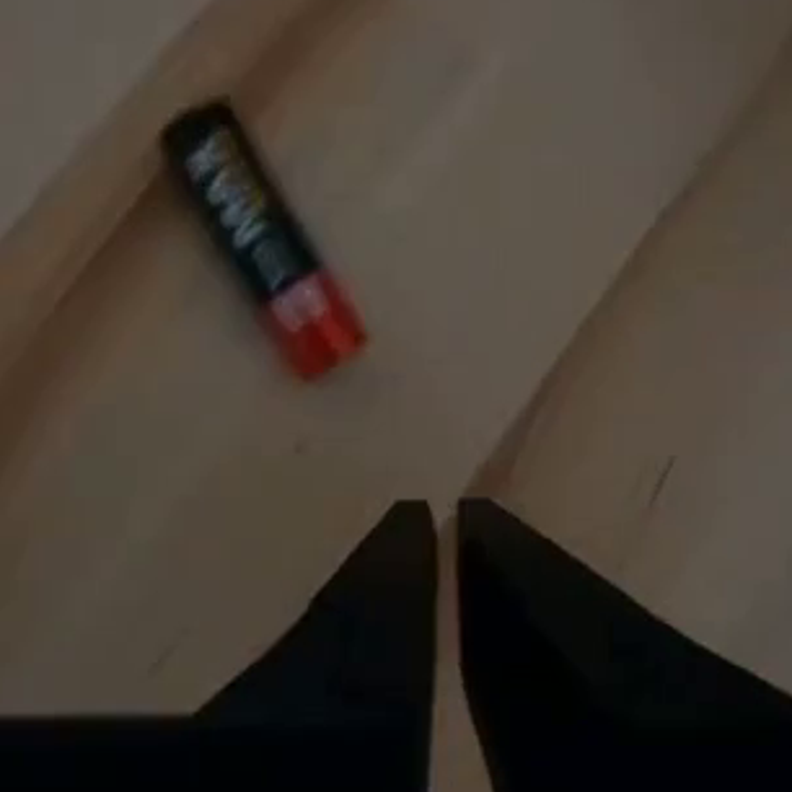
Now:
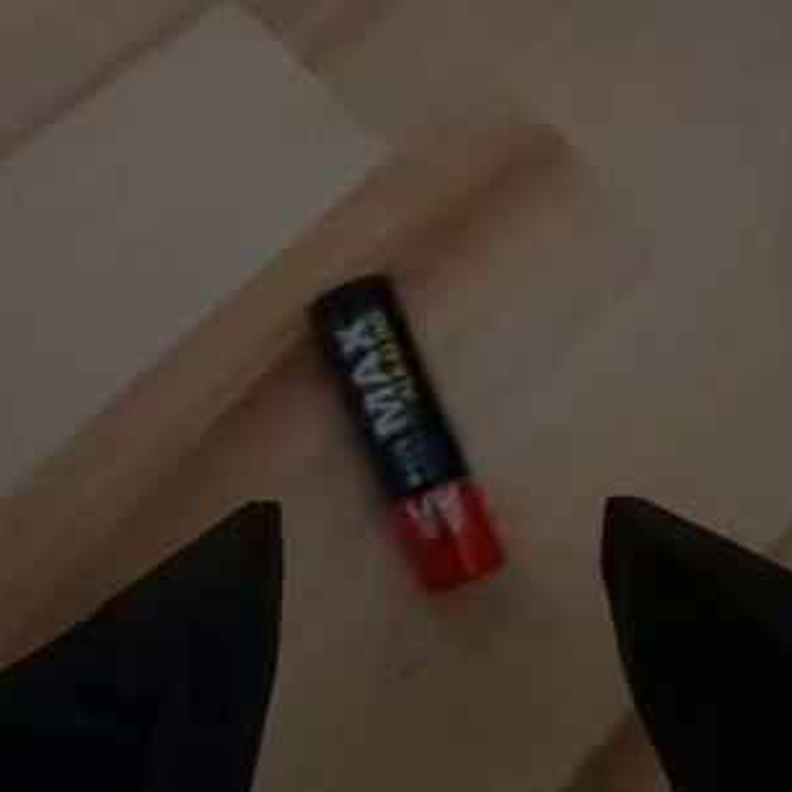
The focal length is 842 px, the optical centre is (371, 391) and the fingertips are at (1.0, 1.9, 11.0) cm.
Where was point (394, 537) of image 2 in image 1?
[266, 334]
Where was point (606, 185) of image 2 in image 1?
out of view
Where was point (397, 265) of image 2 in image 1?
[237, 92]
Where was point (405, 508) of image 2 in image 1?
[271, 308]
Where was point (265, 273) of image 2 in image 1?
[113, 116]
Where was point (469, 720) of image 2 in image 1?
[356, 479]
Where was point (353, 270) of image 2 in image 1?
[196, 102]
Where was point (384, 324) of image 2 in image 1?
[230, 146]
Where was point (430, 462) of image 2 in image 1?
[286, 262]
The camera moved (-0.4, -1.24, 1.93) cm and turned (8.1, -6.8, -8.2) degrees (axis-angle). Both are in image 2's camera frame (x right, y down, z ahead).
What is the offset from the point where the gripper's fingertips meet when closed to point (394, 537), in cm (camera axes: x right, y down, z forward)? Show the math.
Match in image 1: (266, 334)
Lens distortion: small
Without the rotation = (266, 334) rotated by (-8.1, 6.8, 8.2) degrees = (367, 446)
Shift in y = 446 − 537 = -91 px
Pixels from centre = 446 − 391 = 55 px
Depth = (focal length × move down − pixels from centre × move ahead) ÷ shift = (842 × (-1.24) − 55 × 1.93) ÷ (-91) = (-1044.08 − 106.15) ÷ (-91) = -1150.23 ÷ (-91) = 12.6 cm
Right of the camera = (x − centre x) × depth ÷ focal length = (394 − 371) × 12.6 ÷ 842 = 0.3 cm
Down from the camera = (y − centre y) × depth ÷ focal length = (537 − 391) × 12.6 ÷ 842 = 2.2 cm
From the fingertips = (right, down, depth) − fingertips = (0.3, 2.2, 12.6) − (1.0, 1.9, 11.0) = (-0.7, 0.3, 1.6) cm
Would the fingertips close on that exact spot? maybe
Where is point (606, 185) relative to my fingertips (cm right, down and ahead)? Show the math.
Match in image 1: out of view, so can't triangulate
Depth ≈ 15.1 cm
Right of the camera = (x − centre x) × depth ÷ focal length = (606 − 371) × 15.1 ÷ 842 = 4.2 cm
Down from the camera = (y − centre y) × depth ÷ focal length = (185 − 391) × 15.1 ÷ 842 = -3.7 cm
From the fingertips = (right, down, depth) − fingertips = (4.2, -3.7, 15.1) − (1.0, 1.9, 11.0) = (3.2, -5.6, 4.1) cm
Would the fingertips close on that exact spot? no
